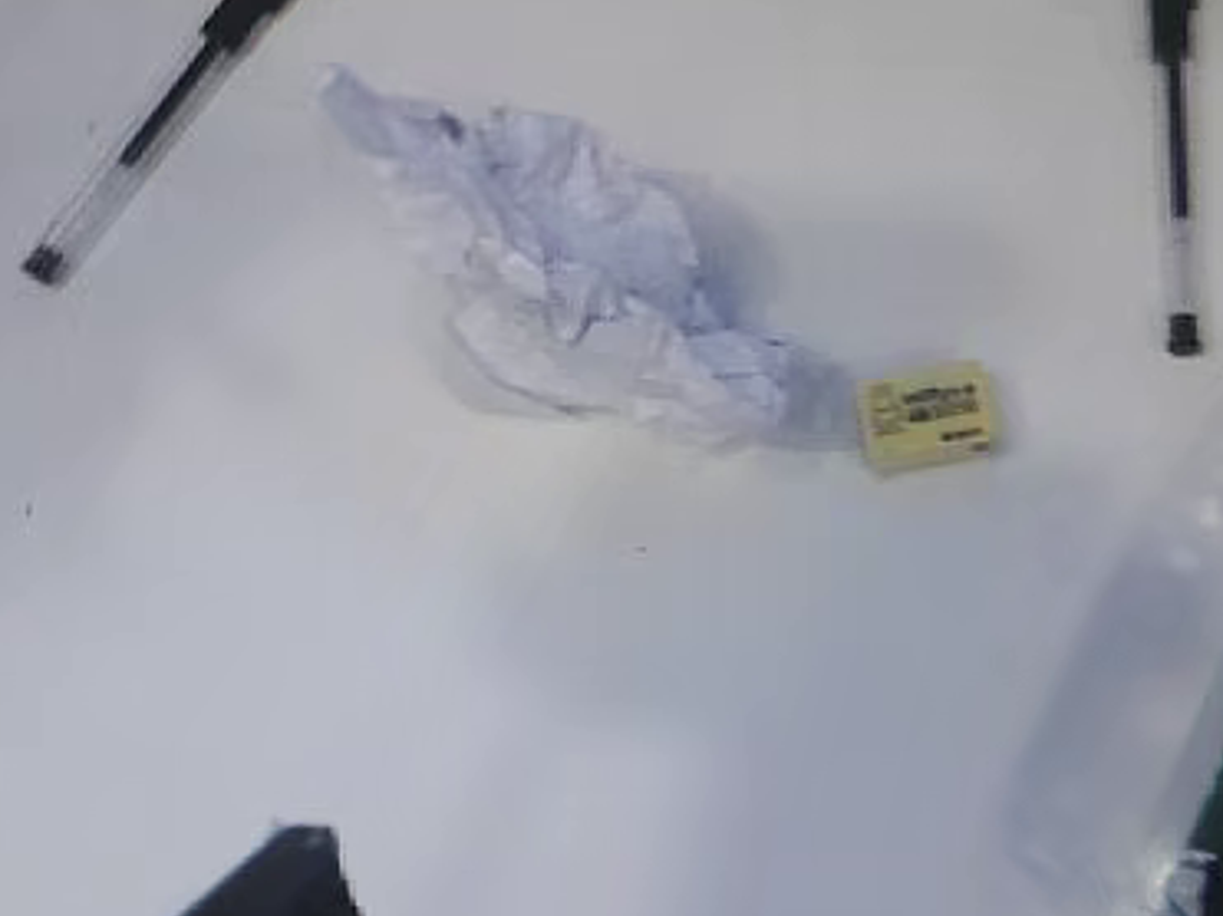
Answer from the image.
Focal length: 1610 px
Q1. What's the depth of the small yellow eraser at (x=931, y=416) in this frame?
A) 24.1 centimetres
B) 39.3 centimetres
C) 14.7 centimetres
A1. B

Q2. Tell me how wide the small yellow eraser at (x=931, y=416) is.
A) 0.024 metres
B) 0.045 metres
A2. A

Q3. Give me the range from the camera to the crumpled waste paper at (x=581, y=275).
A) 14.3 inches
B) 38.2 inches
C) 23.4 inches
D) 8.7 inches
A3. A

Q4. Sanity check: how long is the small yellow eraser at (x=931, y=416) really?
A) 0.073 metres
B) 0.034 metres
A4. B

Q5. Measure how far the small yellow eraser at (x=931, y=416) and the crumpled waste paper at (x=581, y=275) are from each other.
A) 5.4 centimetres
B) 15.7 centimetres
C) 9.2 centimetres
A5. C

